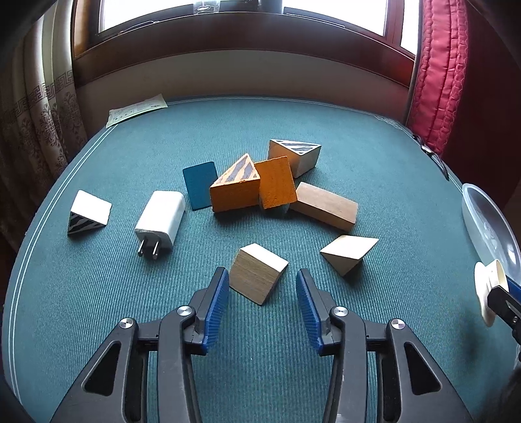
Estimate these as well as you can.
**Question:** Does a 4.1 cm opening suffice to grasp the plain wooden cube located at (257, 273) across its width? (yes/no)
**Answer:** Yes.

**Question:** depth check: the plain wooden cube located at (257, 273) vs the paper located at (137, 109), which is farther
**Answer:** The paper is the more distant one.

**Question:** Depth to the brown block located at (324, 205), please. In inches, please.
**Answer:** Estimated at 6.6 in.

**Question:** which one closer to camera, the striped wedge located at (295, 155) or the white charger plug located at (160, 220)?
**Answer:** The nearer one is the white charger plug.

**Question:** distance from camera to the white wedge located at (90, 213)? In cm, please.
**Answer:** The white wedge located at (90, 213) sits about 13.9 cm away.

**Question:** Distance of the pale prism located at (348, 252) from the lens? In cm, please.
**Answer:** Looks like 13.3 cm.

